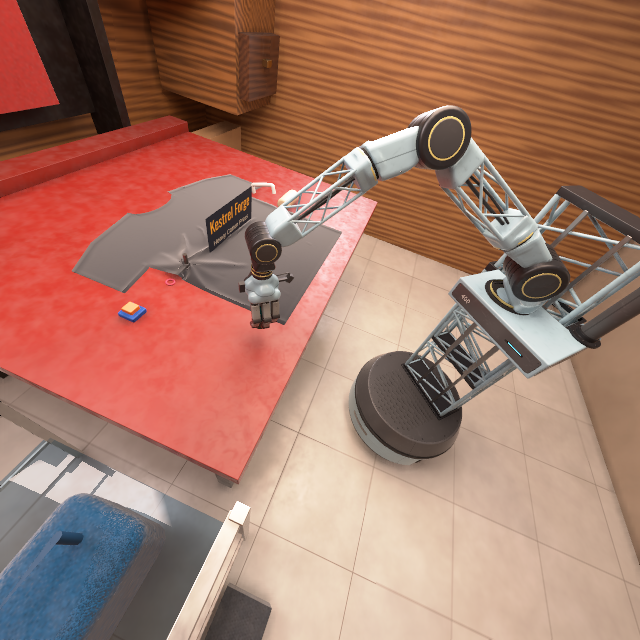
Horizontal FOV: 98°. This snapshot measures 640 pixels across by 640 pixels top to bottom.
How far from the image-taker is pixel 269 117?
8.342 feet

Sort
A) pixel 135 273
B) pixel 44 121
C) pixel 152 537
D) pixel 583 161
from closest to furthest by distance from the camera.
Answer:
1. pixel 152 537
2. pixel 135 273
3. pixel 44 121
4. pixel 583 161

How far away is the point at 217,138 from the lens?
236.6cm

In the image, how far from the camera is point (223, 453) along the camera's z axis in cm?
72.1

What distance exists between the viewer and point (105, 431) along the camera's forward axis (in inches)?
53.36

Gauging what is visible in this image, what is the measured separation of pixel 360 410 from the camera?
4.813 ft

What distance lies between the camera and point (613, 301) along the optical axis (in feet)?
7.234

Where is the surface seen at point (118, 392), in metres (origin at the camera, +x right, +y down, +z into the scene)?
(-0.558, 0.201, 0.765)

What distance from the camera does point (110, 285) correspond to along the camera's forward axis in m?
0.983

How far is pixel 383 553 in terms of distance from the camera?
126.9cm

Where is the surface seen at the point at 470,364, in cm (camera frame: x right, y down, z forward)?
(69.8, 20.6, 127.9)

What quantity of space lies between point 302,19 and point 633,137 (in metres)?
2.454

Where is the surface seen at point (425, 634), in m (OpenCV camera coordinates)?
(0.431, 1.286, 1.128)

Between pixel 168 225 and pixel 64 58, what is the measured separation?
1.123 metres

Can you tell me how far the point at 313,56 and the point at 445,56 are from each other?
3.197 ft

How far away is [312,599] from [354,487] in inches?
17.90

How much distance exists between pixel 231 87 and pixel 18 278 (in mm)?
1893

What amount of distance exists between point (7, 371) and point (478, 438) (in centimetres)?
217.7

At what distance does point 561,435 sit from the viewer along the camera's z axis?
1.869 meters

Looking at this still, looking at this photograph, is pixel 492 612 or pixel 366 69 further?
pixel 366 69

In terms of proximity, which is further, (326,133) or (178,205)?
(326,133)

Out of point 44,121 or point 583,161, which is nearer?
point 44,121

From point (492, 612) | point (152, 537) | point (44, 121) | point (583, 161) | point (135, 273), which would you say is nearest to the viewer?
point (152, 537)
